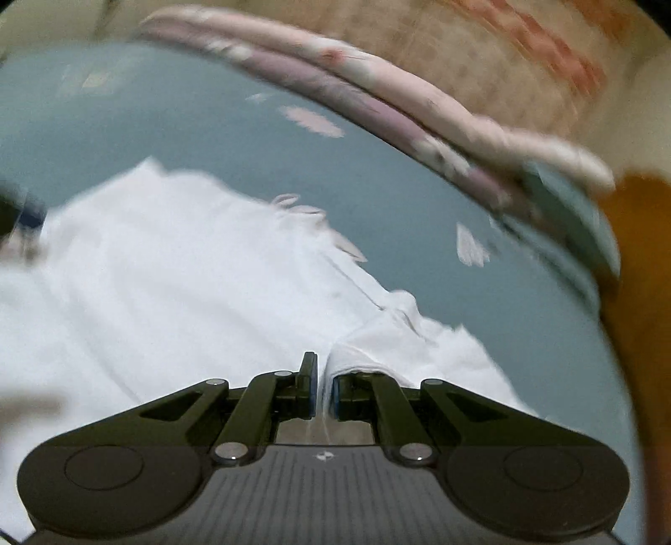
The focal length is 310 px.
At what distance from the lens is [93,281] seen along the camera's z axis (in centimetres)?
15.0

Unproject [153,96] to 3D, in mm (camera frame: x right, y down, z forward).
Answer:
(-277, -308, 375)

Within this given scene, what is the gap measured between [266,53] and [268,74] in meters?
0.087

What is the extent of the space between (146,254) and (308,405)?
156 mm

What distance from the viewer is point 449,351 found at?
25.0cm

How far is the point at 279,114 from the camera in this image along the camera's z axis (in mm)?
520

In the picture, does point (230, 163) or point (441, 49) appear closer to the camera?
point (230, 163)

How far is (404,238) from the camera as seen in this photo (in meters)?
0.362

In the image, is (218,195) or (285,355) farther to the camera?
(218,195)

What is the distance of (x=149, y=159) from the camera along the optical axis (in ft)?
0.857

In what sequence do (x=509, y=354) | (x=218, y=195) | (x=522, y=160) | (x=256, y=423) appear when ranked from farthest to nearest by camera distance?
(x=522, y=160)
(x=509, y=354)
(x=218, y=195)
(x=256, y=423)

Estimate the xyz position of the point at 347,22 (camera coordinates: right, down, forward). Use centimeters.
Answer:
(15.6, -192.2, 164.9)

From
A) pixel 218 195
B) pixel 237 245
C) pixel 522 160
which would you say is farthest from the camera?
pixel 522 160

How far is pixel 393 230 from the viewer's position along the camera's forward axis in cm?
36.4

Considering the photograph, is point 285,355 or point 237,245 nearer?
point 285,355

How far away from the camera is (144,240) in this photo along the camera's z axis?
18.7 cm

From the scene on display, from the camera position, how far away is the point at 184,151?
0.298 m

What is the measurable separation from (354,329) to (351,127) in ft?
2.102

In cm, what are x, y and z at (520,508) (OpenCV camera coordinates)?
(3.2, 3.7, 3.5)

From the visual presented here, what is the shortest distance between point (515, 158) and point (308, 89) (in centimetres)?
58.0

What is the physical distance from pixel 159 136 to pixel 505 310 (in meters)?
0.486

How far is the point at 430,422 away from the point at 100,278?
18.7 centimetres

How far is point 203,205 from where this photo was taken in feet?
0.788
